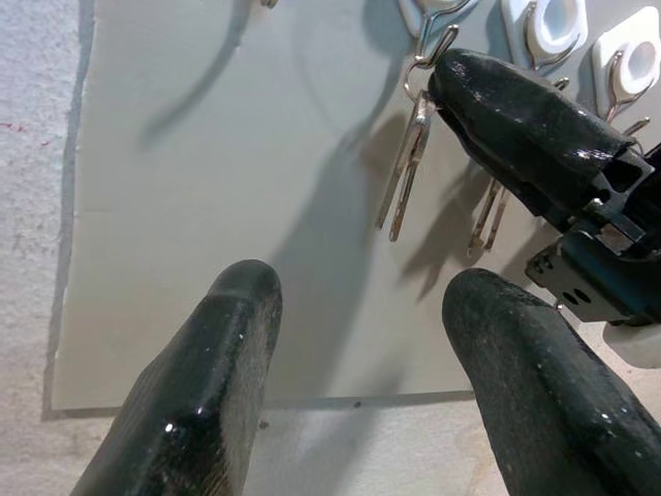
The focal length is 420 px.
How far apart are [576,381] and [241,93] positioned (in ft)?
0.435

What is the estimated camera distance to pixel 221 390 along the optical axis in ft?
0.194

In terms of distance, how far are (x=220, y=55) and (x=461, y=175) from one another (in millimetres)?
116

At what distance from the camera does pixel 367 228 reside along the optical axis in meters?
0.187

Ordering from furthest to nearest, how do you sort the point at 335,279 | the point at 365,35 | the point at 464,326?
the point at 335,279 → the point at 365,35 → the point at 464,326

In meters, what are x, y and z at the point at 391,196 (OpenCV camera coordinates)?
(0.024, -0.022, 0.185)

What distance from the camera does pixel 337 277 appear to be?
190 millimetres

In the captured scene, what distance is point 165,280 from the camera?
0.160 meters

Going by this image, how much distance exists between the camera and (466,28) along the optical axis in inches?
6.71

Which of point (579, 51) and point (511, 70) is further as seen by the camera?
point (579, 51)

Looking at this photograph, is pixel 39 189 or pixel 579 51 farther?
pixel 579 51

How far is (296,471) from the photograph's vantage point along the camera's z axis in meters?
0.231

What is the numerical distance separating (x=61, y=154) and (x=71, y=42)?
0.034m

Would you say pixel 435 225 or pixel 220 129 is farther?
pixel 435 225

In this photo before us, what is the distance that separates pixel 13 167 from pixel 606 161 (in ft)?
0.598

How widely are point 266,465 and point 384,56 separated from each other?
20.6cm

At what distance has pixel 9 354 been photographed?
15.1cm

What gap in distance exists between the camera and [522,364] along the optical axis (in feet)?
0.222

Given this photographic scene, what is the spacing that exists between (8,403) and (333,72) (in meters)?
0.174

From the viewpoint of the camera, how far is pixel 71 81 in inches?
5.07

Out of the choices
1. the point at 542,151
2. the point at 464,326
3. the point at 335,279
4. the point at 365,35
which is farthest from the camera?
the point at 335,279

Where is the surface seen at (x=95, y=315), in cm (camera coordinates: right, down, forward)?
(-9.1, 2.5, 15.6)

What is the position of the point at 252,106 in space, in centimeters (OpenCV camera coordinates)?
(-3.0, -5.1, 15.0)
